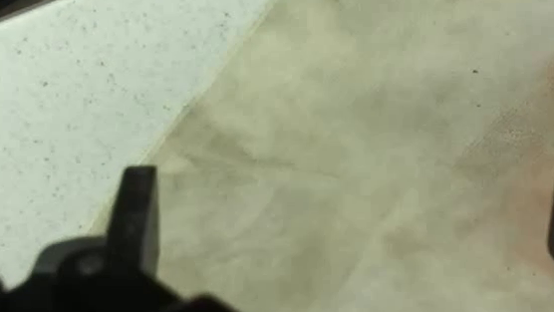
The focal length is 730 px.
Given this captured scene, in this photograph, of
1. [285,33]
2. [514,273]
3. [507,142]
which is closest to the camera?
[285,33]

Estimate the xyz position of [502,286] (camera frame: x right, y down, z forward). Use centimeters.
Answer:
(12.1, 7.0, 41.8)

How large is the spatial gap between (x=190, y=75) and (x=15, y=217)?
5.13 inches

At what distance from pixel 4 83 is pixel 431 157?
0.738 feet

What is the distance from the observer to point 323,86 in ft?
1.22

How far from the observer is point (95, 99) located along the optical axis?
373 millimetres

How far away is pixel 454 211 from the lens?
39.9 centimetres

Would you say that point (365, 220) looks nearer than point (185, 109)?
No

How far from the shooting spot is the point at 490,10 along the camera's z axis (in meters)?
0.36

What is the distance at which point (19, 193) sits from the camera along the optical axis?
393 millimetres

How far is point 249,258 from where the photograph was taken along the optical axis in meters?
0.41

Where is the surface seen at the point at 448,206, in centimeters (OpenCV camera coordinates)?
(8.9, 2.6, 39.8)

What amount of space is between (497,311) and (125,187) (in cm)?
33.1

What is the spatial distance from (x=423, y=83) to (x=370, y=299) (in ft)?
0.42

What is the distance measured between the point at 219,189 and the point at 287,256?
5.4 cm

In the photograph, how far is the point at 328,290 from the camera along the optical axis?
0.42 metres

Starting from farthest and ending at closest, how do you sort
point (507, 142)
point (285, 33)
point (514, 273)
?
1. point (514, 273)
2. point (507, 142)
3. point (285, 33)

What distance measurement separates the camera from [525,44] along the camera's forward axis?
364 mm

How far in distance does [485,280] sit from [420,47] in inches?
5.42

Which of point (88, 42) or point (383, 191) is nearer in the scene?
point (88, 42)

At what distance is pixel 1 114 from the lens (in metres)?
0.37

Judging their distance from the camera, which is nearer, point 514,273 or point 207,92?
point 207,92

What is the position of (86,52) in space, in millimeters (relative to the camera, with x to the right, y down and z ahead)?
(-97, -53, 362)
